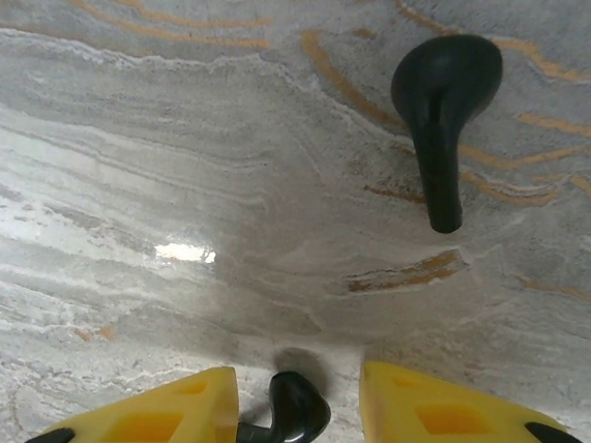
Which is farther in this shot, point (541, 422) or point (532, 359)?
point (532, 359)

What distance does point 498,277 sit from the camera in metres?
0.080

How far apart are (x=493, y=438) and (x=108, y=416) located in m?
0.062

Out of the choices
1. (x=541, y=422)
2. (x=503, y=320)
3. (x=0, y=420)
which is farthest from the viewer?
(x=0, y=420)

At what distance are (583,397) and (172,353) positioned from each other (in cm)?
9.7

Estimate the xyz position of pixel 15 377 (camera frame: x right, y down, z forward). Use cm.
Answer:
(-8.5, 4.7, 12.0)

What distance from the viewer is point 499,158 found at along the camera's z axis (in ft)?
0.236

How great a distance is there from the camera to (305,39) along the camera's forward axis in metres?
0.070

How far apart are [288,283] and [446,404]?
3.9cm

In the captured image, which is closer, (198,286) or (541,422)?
(541,422)

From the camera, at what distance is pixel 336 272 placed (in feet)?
0.284

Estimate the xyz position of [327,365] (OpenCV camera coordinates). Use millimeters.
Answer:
(8, 35, 97)

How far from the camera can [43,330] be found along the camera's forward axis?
11.0 centimetres

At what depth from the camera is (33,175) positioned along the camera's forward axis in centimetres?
9.1

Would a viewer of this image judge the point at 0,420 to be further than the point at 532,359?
Yes

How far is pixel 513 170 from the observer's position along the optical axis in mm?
72

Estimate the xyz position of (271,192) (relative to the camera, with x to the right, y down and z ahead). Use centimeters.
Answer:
(-0.5, -0.6, 8.2)

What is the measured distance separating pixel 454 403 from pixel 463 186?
0.039 metres

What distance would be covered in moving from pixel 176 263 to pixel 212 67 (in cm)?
4.4

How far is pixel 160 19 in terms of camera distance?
0.240 ft

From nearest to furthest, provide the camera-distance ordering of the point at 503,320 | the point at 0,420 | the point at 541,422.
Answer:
the point at 541,422 < the point at 503,320 < the point at 0,420

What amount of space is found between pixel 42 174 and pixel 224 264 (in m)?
0.045

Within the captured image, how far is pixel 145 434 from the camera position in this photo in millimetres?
72
